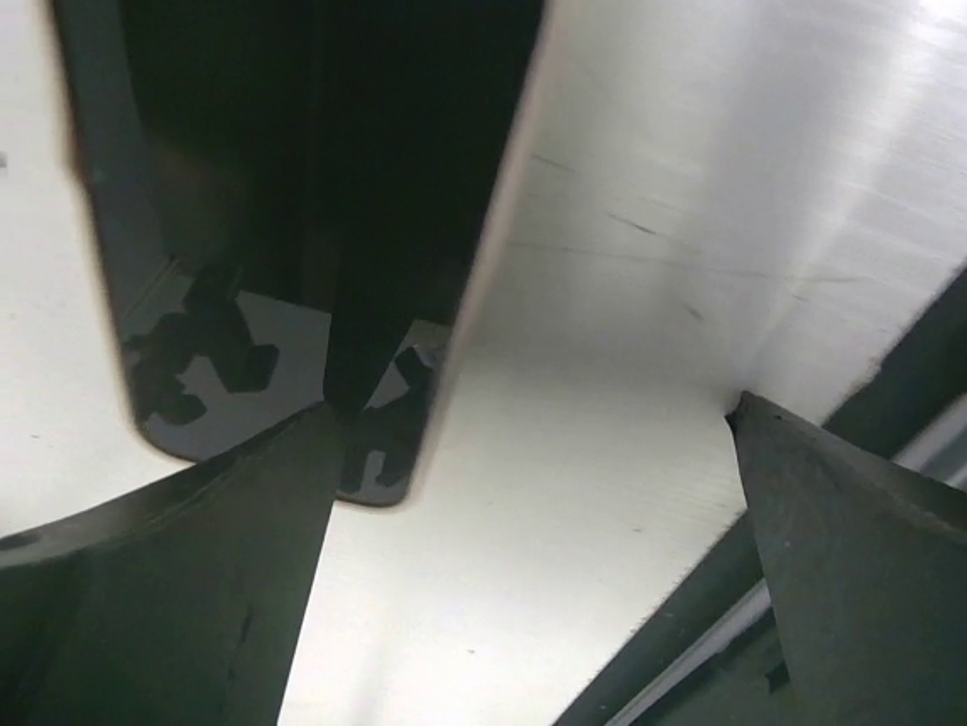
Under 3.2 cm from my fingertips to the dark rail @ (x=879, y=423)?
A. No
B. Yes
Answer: A
